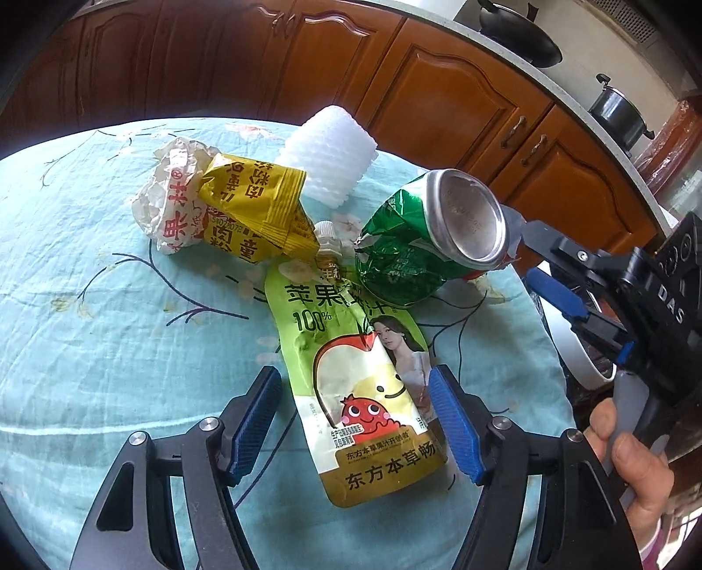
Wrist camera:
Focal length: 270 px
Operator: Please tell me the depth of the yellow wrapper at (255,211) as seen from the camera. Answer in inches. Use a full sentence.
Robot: The yellow wrapper at (255,211) appears at a camera distance of 4.5 in.
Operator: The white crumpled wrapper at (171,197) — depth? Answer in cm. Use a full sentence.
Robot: The white crumpled wrapper at (171,197) appears at a camera distance of 9.4 cm.
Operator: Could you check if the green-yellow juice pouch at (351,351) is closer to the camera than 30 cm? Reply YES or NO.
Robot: YES.
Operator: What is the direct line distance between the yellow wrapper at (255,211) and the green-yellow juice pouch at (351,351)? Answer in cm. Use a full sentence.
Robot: The Euclidean distance from the yellow wrapper at (255,211) to the green-yellow juice pouch at (351,351) measures 7.9 cm.
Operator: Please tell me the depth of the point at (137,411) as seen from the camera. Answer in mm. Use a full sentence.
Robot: The point at (137,411) lies at roughly 85 mm from the camera.
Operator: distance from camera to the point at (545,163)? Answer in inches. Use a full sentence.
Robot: The point at (545,163) appears at a camera distance of 19.7 in.
